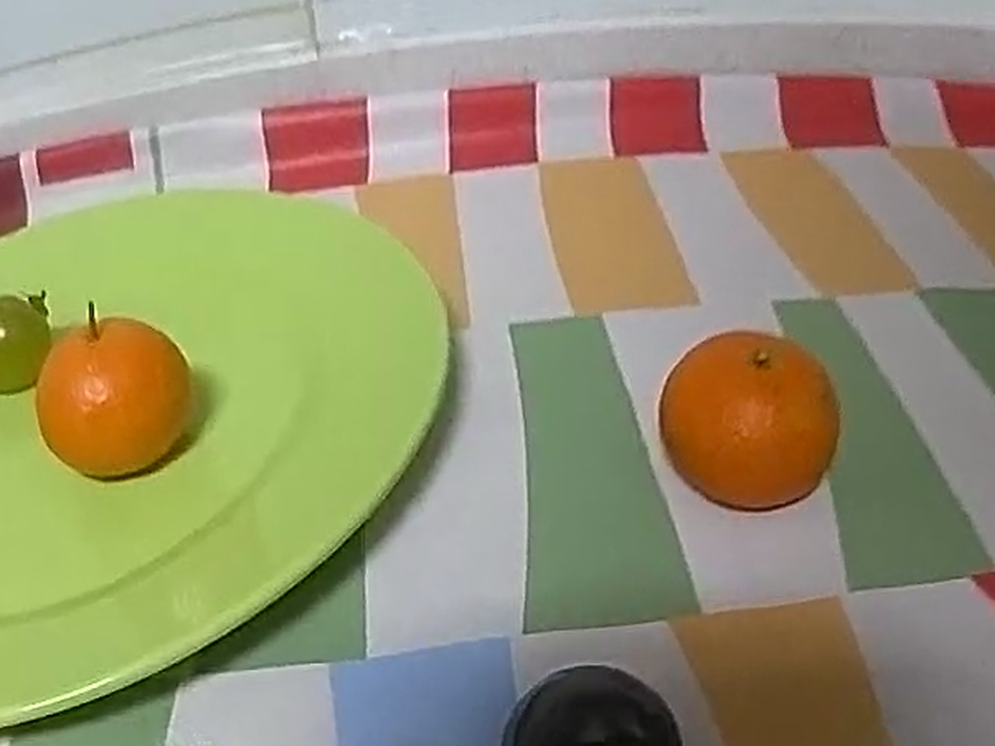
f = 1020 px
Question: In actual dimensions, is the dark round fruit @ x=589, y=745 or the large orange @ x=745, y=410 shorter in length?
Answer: dark round fruit

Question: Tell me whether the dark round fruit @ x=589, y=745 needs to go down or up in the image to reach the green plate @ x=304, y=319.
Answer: up

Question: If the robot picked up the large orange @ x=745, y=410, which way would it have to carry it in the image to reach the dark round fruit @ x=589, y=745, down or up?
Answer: down

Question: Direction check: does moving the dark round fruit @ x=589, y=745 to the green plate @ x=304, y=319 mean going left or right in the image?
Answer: left

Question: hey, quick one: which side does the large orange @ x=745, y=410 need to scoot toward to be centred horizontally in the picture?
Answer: left

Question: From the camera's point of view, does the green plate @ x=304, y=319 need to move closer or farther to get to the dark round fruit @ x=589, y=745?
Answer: closer

